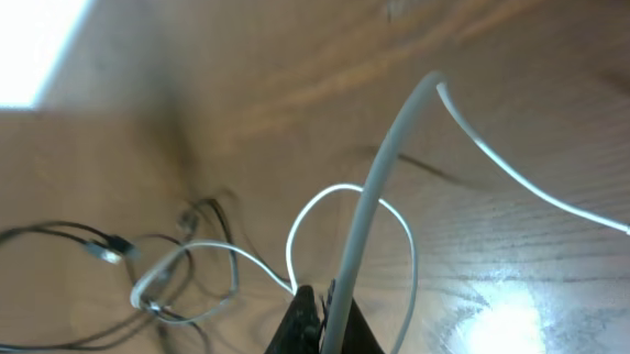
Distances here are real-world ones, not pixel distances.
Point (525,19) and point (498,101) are 5 cm apart.
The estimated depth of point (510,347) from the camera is 24 cm.
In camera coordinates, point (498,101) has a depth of 22 cm.
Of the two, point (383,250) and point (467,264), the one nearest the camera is point (467,264).
